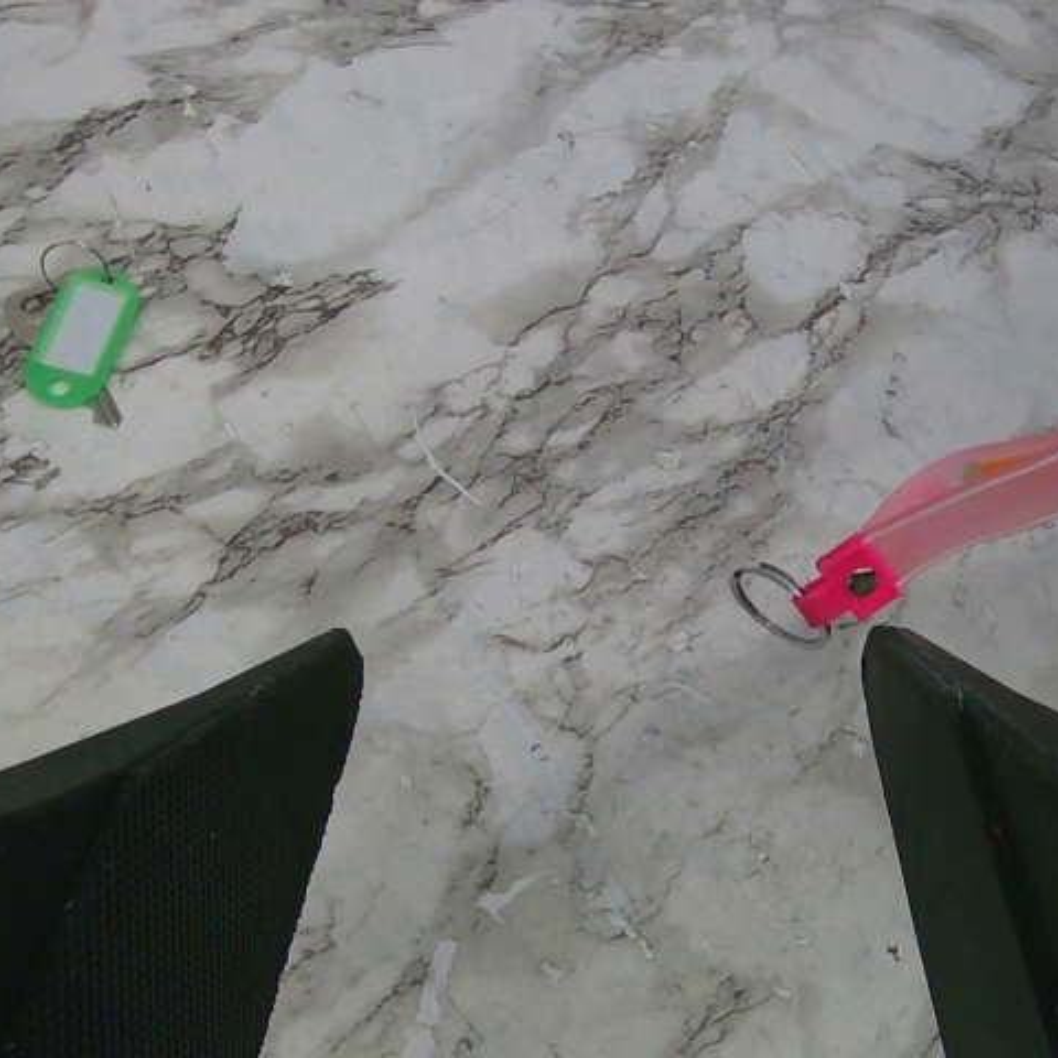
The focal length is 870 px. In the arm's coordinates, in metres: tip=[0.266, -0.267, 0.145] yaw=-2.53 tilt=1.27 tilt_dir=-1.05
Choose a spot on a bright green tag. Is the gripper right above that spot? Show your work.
Bright green tag: at (84, 331)
Where the gripper would land: (506, 755)
Error right in the image ≈ -0.139 m
Error up in the image ≈ 0.122 m
Image right, in the arm's axes = (cos(yaw), sin(yaw)) = (cos(-2.53), sin(-2.53)) = (-0.819, -0.574)
Image up, in the arm's axes = (-sin(yaw), cos(yaw)) = (0.574, -0.819)
Move = error right × image right + error up × image up = -0.139 × (-0.819, -0.574) + 0.122 × (0.574, -0.819) = (0.184, -0.020) m
New position = tip + move = (0.266, -0.267) + (0.184, -0.020) = (0.450, -0.287) m
Length of the move = √(0.184² + (-0.020)²) = 0.185 m
Lined up (within 0.02 m)? 0.185 ≥ 0.02, so no
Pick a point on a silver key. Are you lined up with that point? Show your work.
Silver key: at (104, 408)
Where the gripper would land: (506, 755)
Error right in the image ≈ -0.129 m
Error up in the image ≈ 0.098 m
Image right, in the arm's axes = (cos(yaw), sin(yaw)) = (cos(-2.53), sin(-2.53)) = (-0.819, -0.574)
Image up, in the arm's axes = (-sin(yaw), cos(yaw)) = (0.574, -0.819)
Move = error right × image right + error up × image up = -0.129 × (-0.819, -0.574) + 0.098 × (0.574, -0.819) = (0.162, -0.006) m
New position = tip + move = (0.266, -0.267) + (0.162, -0.006) = (0.428, -0.273) m
Length of the move = √(0.162² + (-0.006)²) = 0.162 m
Lined up (within 0.02 m)? 0.162 ≥ 0.02, so no
